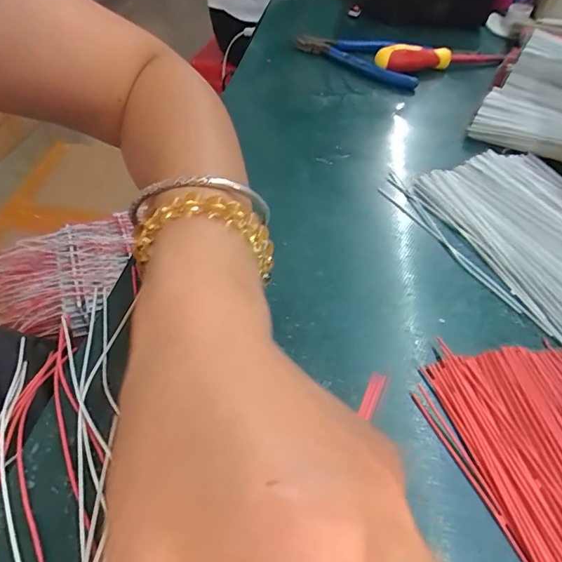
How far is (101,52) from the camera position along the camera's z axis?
0.795 ft

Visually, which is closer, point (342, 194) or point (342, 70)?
point (342, 194)

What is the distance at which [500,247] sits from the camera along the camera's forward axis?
0.254 meters

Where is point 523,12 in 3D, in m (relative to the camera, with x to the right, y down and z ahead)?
(0.237, -0.262, 0.416)

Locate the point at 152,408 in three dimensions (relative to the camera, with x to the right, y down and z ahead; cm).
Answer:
(-3.2, 3.2, 10.9)

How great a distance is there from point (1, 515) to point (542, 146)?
381mm

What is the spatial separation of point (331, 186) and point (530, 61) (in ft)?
0.577

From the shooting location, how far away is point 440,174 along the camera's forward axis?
29.8 centimetres

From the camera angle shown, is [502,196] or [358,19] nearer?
[502,196]

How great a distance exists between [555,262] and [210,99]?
8.61 inches

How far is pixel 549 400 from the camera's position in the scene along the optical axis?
18.0 cm

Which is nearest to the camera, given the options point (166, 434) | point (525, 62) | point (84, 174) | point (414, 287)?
point (166, 434)

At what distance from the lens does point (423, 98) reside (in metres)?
0.384

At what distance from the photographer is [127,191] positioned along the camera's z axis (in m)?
0.551

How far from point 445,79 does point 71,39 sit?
1.024ft

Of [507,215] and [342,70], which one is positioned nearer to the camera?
[507,215]

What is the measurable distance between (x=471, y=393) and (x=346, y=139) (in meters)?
0.218

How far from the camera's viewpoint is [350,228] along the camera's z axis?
0.268 meters

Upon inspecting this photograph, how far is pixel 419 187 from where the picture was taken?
0.957 feet

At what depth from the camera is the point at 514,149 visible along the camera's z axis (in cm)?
32.0

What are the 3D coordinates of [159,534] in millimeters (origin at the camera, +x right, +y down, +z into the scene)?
(-26, 54, 92)

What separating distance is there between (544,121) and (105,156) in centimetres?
46.5

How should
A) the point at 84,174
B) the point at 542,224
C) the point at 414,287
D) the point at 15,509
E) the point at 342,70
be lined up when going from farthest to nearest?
the point at 84,174 → the point at 342,70 → the point at 542,224 → the point at 414,287 → the point at 15,509
